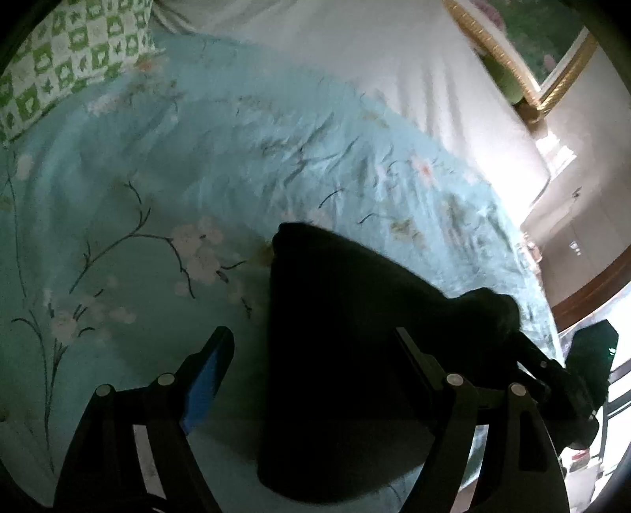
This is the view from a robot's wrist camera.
Q: distance between pixel (191,162) and pixel (105,320)? [inches] Tell me briefly. -> Approximately 6.3 inches.
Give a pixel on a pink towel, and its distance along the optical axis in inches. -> I can't spot any pink towel.
How much further away from here is pixel (144,251) than pixel (123,321)? [inches] Tell me briefly. -> 1.1 inches more distance.
